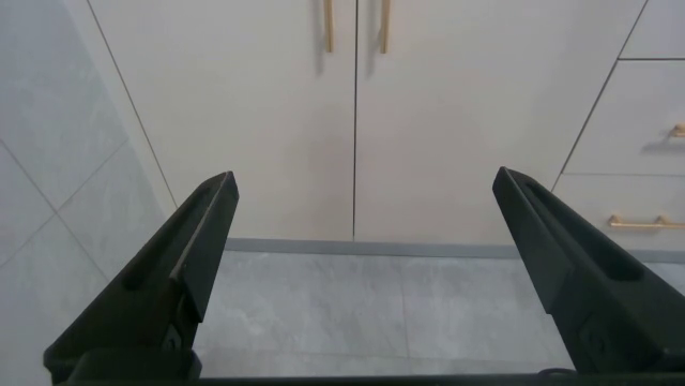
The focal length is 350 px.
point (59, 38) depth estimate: 51.0 cm
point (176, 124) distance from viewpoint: 64.7 cm
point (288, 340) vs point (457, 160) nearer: Point (457, 160)
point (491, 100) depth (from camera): 57.9 cm
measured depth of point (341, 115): 61.4 cm
